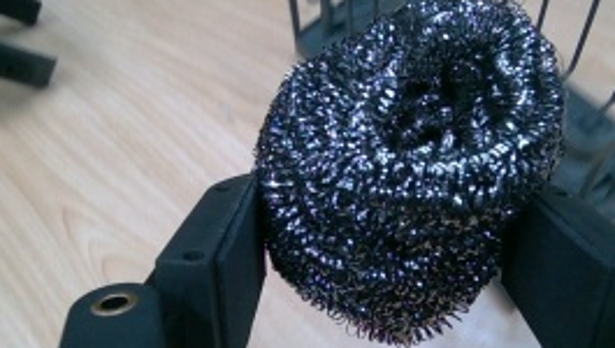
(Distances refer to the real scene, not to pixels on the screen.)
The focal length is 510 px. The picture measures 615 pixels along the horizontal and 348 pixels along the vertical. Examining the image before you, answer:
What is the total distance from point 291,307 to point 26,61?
0.804 ft

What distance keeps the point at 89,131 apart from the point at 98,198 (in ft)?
0.197

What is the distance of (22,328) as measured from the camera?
243mm

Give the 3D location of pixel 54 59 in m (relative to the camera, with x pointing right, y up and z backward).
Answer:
(-0.169, 0.077, -0.356)

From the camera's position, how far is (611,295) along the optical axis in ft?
0.216

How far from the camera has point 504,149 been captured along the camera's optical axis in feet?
0.259

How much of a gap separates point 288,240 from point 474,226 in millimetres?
32

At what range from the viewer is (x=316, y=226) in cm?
8.5

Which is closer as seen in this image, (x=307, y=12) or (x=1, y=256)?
(x=1, y=256)

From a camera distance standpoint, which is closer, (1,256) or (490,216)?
(490,216)

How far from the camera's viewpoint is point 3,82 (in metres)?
0.376

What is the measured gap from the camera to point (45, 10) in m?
0.438

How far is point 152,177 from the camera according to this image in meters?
0.296

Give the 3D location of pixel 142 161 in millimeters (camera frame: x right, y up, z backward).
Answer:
(-97, 7, -307)

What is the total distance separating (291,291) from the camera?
0.777 feet

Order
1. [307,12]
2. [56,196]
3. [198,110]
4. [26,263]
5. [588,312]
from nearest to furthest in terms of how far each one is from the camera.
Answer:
[588,312] → [26,263] → [56,196] → [198,110] → [307,12]

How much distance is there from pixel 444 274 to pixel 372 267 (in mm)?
13
